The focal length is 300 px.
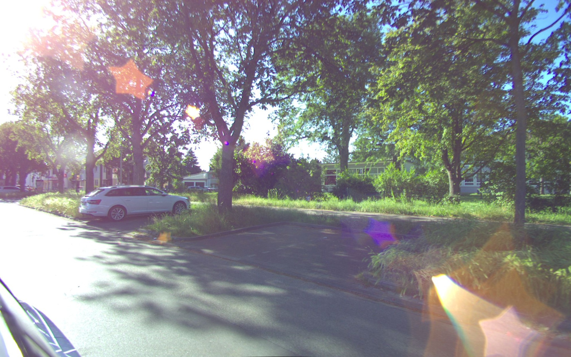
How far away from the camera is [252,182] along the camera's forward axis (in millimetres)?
23442

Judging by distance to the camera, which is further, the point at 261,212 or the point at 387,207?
the point at 387,207

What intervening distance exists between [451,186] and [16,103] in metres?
24.7

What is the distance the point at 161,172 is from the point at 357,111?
30.1 m

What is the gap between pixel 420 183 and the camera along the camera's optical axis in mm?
16075

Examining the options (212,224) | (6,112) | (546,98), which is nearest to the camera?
(212,224)

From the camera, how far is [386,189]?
16456 mm

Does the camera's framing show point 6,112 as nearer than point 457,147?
No

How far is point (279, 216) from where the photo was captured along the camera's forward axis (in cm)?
1136

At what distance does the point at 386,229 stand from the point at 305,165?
1134 cm

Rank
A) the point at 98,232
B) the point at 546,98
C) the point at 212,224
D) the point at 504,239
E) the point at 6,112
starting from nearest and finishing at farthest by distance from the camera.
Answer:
the point at 504,239 < the point at 212,224 < the point at 98,232 < the point at 546,98 < the point at 6,112

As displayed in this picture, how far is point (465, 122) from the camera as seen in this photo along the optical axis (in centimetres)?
1406

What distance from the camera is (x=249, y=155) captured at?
22833 millimetres

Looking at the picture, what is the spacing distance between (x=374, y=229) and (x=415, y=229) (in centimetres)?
113

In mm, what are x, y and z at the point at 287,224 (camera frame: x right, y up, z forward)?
(221, -1695, 10997)

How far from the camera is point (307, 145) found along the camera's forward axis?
107 ft

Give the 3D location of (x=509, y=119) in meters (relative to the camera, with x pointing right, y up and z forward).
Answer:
(10.08, 2.50, 13.07)

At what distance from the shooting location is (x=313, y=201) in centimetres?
1864

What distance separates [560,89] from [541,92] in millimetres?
1814

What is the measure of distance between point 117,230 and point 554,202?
17061 mm

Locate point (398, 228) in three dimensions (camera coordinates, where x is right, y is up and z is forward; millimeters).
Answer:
(3557, -1517, 9015)

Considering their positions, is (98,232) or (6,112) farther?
(6,112)

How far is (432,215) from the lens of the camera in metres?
12.8
